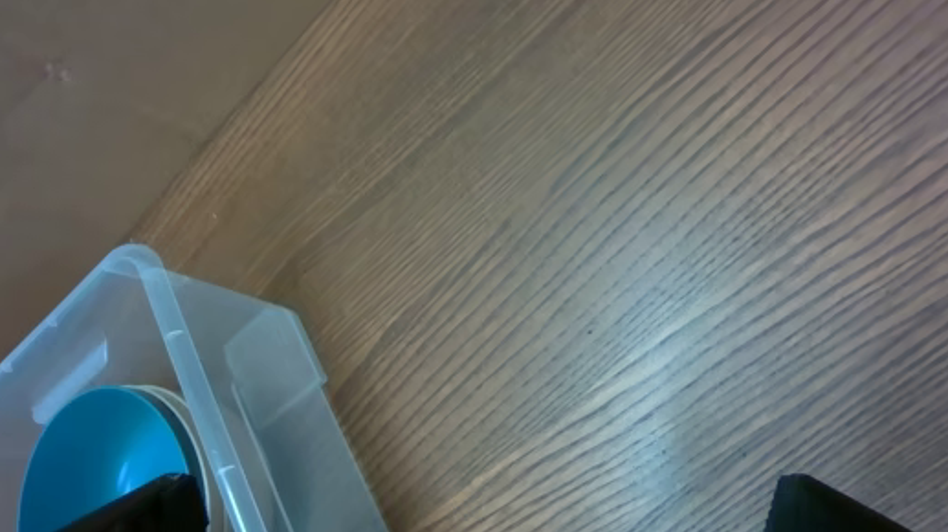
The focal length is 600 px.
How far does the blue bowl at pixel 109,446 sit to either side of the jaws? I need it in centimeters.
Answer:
Left by 27.1 centimetres
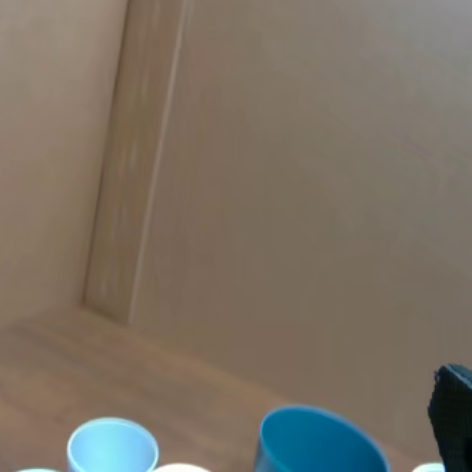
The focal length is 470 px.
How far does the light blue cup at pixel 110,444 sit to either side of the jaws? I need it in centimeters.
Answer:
Left by 9.1 centimetres
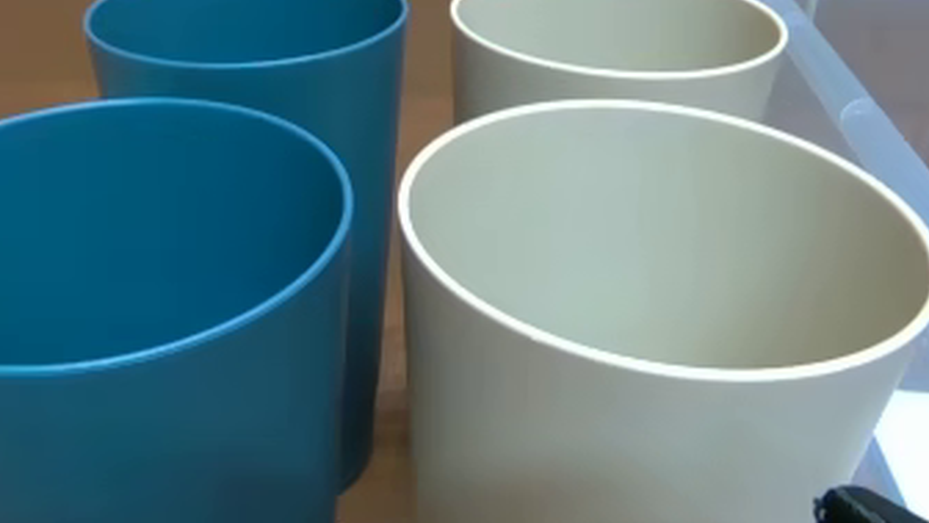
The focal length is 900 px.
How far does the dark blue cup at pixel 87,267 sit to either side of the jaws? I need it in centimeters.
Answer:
Left by 6.6 centimetres
